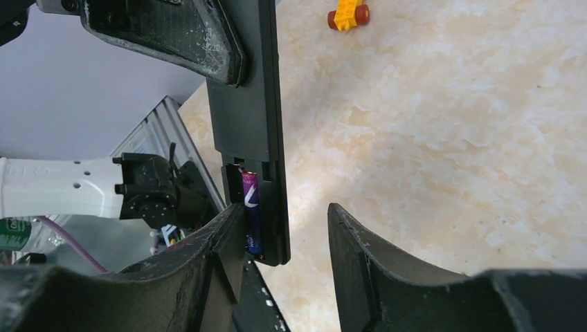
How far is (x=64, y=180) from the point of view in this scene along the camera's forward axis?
1.092ft

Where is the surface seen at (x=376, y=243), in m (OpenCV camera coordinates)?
(0.026, 0.024, 0.093)

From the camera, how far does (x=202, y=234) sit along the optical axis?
100 mm

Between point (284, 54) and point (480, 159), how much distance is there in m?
0.36

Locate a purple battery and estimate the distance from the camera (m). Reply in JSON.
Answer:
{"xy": [251, 214], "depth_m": 0.140}

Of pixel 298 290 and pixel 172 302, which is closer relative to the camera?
pixel 172 302

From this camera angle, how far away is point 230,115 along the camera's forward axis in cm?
12.8

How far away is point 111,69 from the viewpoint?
57.5 centimetres

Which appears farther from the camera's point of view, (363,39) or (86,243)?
(86,243)

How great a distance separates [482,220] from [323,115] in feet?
0.80

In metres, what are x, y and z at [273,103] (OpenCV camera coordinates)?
(-0.008, -0.025, 0.117)

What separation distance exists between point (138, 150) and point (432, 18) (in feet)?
1.98

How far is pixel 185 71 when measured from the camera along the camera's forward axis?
0.65 meters

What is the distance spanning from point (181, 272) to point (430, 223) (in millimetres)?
319

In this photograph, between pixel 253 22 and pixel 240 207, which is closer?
pixel 253 22

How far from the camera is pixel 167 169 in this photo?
0.42m

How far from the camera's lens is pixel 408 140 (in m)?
0.37

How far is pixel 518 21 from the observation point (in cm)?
35.6
